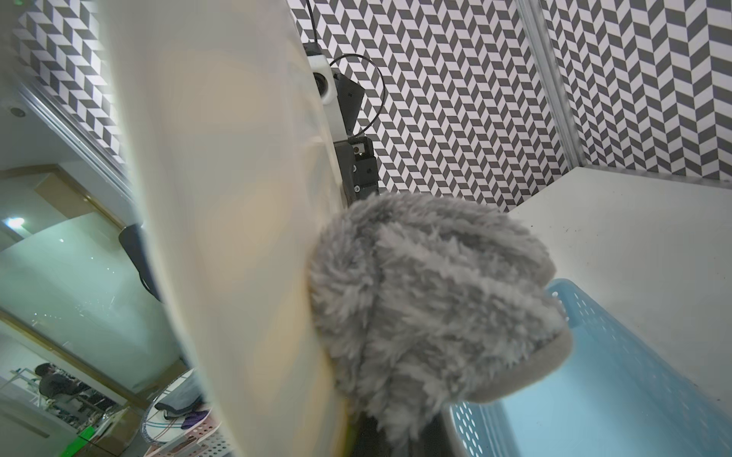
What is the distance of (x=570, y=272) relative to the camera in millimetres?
441

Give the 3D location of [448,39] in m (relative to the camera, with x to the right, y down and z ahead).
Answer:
(0.163, -0.406, 0.570)

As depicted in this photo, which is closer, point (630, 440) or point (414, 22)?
point (630, 440)

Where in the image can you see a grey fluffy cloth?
(427, 308)

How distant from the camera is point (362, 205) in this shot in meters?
0.08

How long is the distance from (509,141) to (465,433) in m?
0.62

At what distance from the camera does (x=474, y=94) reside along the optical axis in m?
0.62

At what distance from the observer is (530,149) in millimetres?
682

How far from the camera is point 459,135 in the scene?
2.146 feet

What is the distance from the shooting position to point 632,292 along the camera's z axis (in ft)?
1.18

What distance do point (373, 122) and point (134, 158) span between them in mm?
641

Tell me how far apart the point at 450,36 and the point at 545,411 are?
665 millimetres

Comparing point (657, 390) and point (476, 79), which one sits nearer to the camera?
point (657, 390)

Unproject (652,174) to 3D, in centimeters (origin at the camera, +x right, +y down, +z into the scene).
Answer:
(54.3, -11.1, 50.1)

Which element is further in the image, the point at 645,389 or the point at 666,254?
the point at 666,254

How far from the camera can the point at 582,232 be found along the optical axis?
497 millimetres

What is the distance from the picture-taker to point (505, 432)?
317 millimetres

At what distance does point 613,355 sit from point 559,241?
0.24 meters
